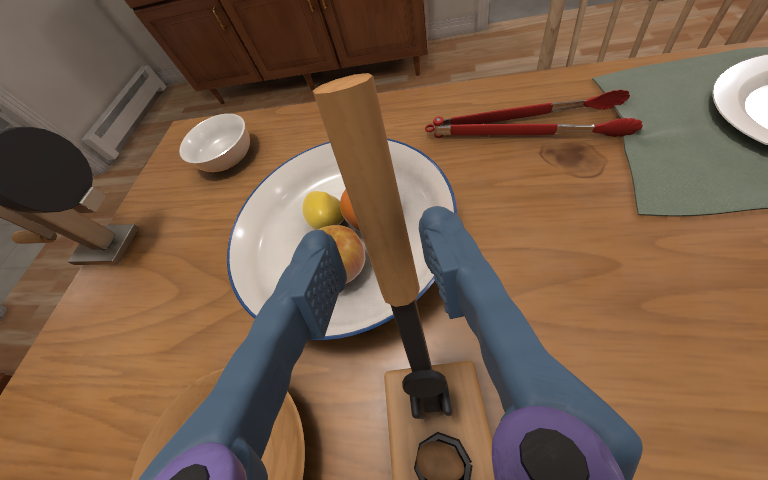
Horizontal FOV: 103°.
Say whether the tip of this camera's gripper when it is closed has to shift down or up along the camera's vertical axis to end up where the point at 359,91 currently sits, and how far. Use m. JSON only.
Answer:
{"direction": "up", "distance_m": 0.053}

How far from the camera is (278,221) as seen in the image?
0.43 m

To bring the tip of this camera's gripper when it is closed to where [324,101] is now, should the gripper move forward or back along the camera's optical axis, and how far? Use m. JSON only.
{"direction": "back", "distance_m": 0.033}

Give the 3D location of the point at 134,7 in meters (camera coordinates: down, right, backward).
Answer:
(-1.202, -1.290, -1.585)

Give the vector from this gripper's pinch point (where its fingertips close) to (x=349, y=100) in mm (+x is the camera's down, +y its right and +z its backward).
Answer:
(-50, -10, 35)

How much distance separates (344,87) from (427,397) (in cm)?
21.5

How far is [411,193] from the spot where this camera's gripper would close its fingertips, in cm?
28.8

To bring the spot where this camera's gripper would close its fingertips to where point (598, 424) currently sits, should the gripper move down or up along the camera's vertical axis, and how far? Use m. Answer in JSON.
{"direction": "down", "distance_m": 0.028}

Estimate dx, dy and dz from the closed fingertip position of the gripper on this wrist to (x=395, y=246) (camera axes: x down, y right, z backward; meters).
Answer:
(-0.001, 0.007, -0.005)

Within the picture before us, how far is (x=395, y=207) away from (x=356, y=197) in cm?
1.8

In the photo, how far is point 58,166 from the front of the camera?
0.36m

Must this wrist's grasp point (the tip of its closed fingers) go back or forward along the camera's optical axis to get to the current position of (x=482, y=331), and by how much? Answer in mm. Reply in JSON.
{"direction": "back", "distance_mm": 58}

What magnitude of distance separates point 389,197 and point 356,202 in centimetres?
1.4

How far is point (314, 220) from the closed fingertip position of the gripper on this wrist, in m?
0.26

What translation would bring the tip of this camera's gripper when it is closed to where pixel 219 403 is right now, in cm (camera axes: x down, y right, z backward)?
(3.5, -3.8, 6.3)

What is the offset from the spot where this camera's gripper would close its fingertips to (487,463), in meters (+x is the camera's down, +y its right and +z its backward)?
(0.180, 0.087, -0.117)

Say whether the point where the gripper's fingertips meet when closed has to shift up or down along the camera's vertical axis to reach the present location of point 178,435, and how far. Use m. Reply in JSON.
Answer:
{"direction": "down", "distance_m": 0.040}

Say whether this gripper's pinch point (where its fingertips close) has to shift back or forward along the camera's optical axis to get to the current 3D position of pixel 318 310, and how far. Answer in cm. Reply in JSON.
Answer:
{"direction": "back", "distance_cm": 2.7}

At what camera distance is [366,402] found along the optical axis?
313 millimetres

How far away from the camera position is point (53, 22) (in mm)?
1763
